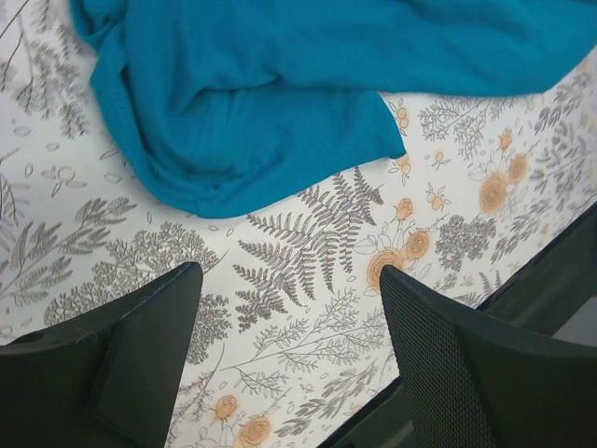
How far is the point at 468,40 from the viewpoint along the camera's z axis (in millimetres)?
301

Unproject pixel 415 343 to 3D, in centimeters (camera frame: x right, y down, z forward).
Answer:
(3.6, 3.3, 10.4)

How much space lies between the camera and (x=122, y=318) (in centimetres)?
8.7

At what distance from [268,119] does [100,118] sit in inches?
4.00

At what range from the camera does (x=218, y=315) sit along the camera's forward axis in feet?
0.869

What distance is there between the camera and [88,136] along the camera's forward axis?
0.207 metres

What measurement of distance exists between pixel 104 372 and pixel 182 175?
161mm

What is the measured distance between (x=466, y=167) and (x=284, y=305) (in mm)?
215

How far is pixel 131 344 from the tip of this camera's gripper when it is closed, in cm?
7.3

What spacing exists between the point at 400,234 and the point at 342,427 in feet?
0.621

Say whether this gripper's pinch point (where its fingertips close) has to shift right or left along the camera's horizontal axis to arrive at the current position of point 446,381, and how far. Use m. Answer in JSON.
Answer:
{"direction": "right", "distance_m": 0.037}

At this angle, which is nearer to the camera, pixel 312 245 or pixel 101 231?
pixel 101 231

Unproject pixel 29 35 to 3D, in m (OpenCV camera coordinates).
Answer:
(-0.135, -0.099, 0.186)

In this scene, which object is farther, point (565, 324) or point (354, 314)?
point (565, 324)

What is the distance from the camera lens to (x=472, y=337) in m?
0.075

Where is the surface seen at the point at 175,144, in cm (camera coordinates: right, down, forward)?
(-6.4, -4.6, 20.3)

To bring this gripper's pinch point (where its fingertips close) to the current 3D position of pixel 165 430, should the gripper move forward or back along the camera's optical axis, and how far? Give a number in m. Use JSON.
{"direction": "back", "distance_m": 0.038}

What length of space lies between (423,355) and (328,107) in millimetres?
202

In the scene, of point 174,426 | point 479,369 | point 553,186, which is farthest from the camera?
point 553,186

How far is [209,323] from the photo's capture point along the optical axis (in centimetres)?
26.3

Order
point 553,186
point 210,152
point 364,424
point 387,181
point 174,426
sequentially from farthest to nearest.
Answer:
point 553,186, point 364,424, point 387,181, point 174,426, point 210,152

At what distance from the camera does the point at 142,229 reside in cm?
23.0

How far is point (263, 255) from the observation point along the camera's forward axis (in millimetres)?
271

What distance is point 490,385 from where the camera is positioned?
0.065 m

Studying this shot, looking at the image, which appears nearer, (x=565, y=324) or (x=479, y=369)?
(x=479, y=369)

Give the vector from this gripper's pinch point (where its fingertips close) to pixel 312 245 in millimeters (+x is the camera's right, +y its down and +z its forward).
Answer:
(18, -3, 138)

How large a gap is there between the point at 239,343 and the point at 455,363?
21.9cm
